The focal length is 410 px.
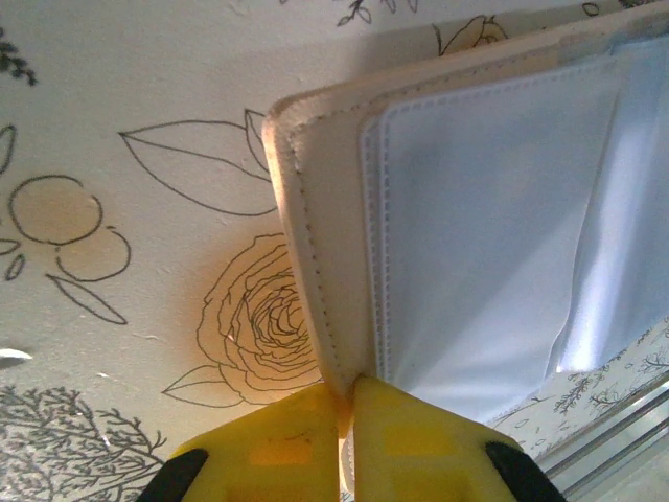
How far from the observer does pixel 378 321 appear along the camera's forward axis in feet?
0.269

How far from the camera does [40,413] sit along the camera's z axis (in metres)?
0.066

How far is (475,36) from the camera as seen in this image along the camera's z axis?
0.241ft

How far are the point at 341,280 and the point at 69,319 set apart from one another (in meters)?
0.044

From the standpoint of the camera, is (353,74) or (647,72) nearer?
(353,74)

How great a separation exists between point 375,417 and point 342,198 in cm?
3.9

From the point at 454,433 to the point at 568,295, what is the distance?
0.061 m

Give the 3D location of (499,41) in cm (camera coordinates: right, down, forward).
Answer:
(3.0, -4.0, 7.6)

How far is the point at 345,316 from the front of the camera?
78mm

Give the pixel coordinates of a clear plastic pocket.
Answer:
(482,242)

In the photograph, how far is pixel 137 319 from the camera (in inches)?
2.64

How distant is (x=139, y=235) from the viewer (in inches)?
2.44

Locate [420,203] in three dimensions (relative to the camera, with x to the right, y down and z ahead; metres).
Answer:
(0.015, -0.009, 0.074)

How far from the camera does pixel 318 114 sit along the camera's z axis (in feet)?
0.207

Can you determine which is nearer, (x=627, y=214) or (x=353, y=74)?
(x=353, y=74)

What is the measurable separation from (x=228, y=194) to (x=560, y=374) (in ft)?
0.441

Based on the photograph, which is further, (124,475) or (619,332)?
(619,332)

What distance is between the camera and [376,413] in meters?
0.073
